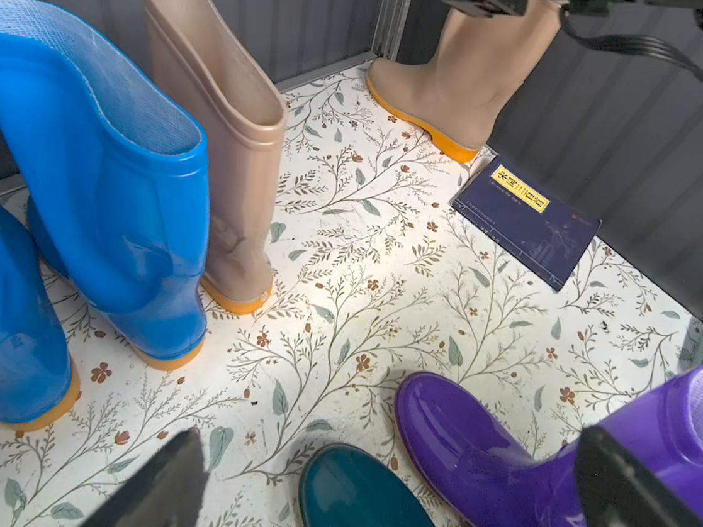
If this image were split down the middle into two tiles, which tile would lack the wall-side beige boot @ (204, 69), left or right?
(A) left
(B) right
B
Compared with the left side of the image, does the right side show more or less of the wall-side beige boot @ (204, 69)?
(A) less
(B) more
A
